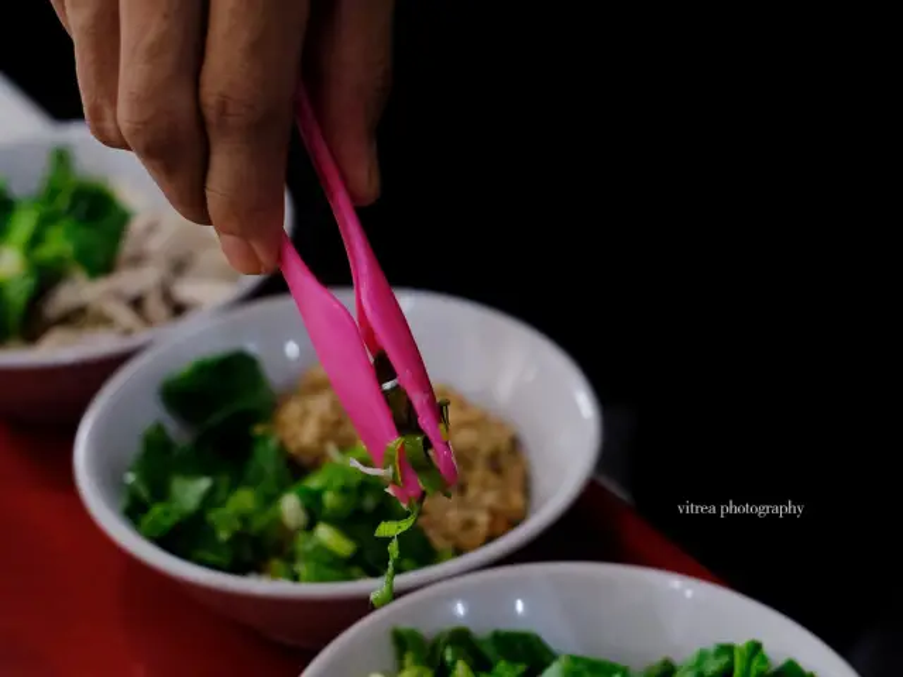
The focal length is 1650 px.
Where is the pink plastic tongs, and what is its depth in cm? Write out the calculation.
Position in the image: (368, 336)
Edges: (301, 90), (416, 497)
Apparent size = √((416 - 301)² + (497 - 90)²) = 423 px
Actual size ≈ 10.9 cm
Distance from the camera = focal length × actual size / apparent size = 1650 × 10.9 / 423 = 42.5 cm
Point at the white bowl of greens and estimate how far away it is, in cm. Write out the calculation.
Position in the image: (295, 518)
Edges: (83, 497), (600, 416)
Apparent size = √((600 - 83)² + (497 - 416)²) = 523 px
Actual size ≈ 16.6 cm
Distance from the camera = focal length × actual size / apparent size = 1650 × 16.6 / 523 = 52.4 cm
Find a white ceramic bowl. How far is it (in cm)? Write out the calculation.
Position in the image: (287, 353)
Edges: (79, 488), (596, 404)
Apparent size = √((596 - 79)² + (488 - 404)²) = 524 px
Actual size ≈ 17.1 cm
Distance from the camera = focal length × actual size / apparent size = 1650 × 17.1 / 524 = 53.8 cm
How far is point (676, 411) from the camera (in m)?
0.588
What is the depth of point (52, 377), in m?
0.559
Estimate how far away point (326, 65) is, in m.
0.424
